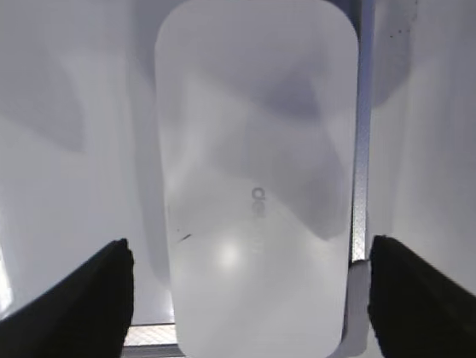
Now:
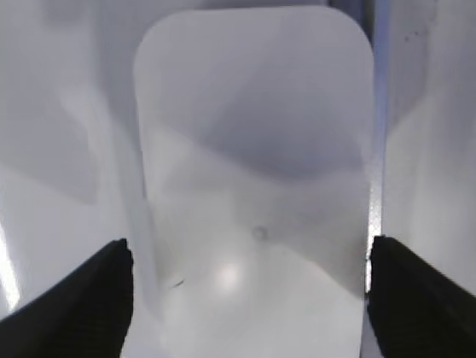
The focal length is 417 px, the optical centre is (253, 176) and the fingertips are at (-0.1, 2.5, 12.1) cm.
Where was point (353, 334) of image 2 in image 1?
[337, 296]
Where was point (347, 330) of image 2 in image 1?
[332, 293]
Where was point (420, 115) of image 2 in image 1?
[402, 103]
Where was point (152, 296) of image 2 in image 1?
[158, 255]
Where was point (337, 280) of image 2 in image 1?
[324, 241]
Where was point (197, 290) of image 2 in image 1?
[200, 245]
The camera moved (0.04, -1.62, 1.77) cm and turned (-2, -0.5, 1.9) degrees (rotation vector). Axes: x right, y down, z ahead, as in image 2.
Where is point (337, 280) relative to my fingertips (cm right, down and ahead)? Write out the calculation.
Match in image 1: (324, 241)
Lens distortion: small
Corrected for the turn = (324, 241) rotated by (2, 0.5, -1.9) degrees = (329, 224)
Disparity in y = 224 - 280 = -56 px
Pixels from centre = 224 - 176 = 48 px
Depth = (focal length * move down - pixels from centre * move ahead) / disparity = (417 * (-1.62) - 48 * 1.77) / (-56) = (-675.54 - 84.96) / (-56) = -760.5 / (-56) = 13.6 cm
Right of the camera = (x - centre x) * depth / focal length = (337 - 253) * 13.6 / 417 = 2.7 cm
Down from the camera = (y - centre y) * depth / focal length = (280 - 176) * 13.6 / 417 = 3.4 cm
From the fingertips = (right, down, depth) - fingertips = (2.7, 3.4, 13.6) - (-0.1, 2.5, 12.1) = (2.8, 0.9, 1.5) cm
Between the fingers? maybe
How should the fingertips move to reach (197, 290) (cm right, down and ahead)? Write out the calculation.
Match in image 1: (200, 245)
Lens distortion: small
Corrected for the turn = (200, 245) rotated by (2, 0.5, -1.9) degrees = (206, 232)
Disparity in y = 232 - 290 = -58 px
Pixels from centre = 232 - 176 = 56 px
Depth = (focal length * move down - pixels from centre * move ahead) / disparity = (417 * (-1.62) - 56 * 1.77) / (-58) = (-675.54 - 99.12) / (-58) = -774.66 / (-58) = 13.4 cm
Right of the camera = (x - centre x) * depth / focal length = (197 - 253) * 13.4 / 417 = -1.8 cm
Down from the camera = (y - centre y) * depth / focal length = (290 - 176) * 13.4 / 417 = 3.7 cm
From the fingertips = (right, down, depth) - fingertips = (-1.8, 3.7, 13.4) - (-0.1, 2.5, 12.1) = (-1.7, 1.2, 1.3) cm
Between the fingers? maybe
